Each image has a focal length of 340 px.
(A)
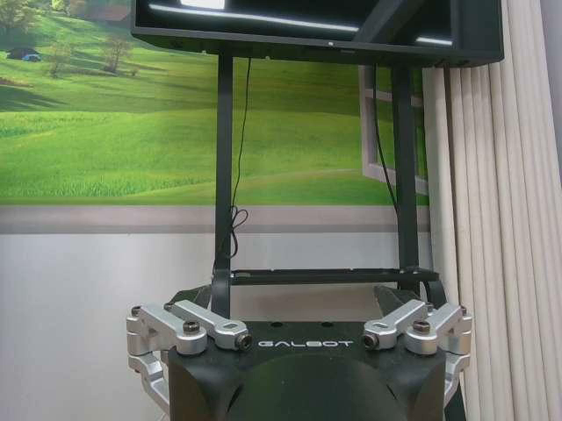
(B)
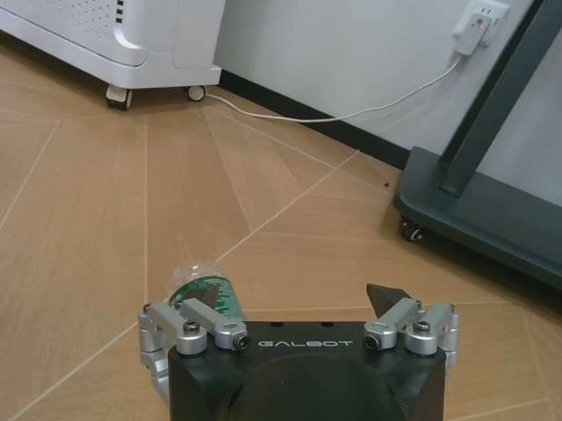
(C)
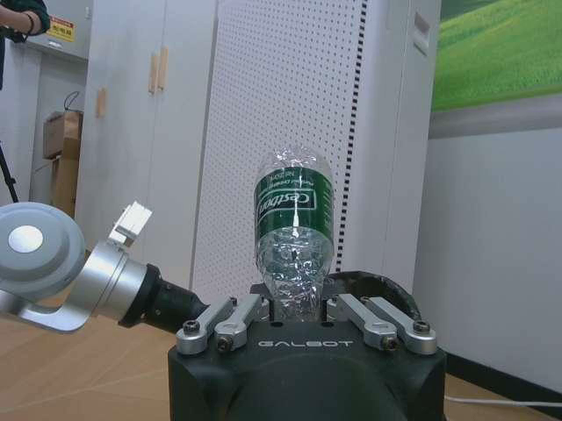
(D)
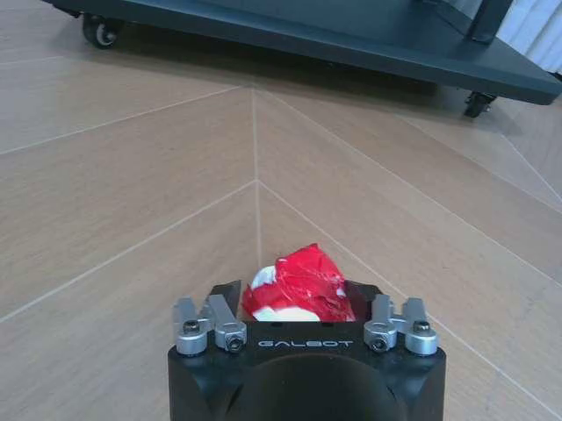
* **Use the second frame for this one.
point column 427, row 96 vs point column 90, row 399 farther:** Point column 427, row 96.
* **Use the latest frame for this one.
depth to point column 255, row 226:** 25.4 centimetres.
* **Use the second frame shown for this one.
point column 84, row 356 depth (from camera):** 26.4 centimetres.
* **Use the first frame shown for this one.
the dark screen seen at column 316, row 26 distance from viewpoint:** 85.0 centimetres.
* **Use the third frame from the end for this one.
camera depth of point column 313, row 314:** 38.0 centimetres.
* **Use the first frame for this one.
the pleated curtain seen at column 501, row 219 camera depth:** 95.3 centimetres.
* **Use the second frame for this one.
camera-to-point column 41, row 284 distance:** 30.6 centimetres.
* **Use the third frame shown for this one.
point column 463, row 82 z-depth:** 98.3 centimetres.
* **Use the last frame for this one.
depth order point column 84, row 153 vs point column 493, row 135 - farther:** Point column 493, row 135.
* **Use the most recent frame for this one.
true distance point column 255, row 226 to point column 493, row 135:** 39.5 centimetres.
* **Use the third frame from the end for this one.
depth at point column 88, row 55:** 64.3 centimetres.
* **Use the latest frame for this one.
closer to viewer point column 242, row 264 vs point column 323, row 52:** Point column 242, row 264.
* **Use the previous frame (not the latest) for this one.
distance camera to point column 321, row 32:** 69.7 centimetres.
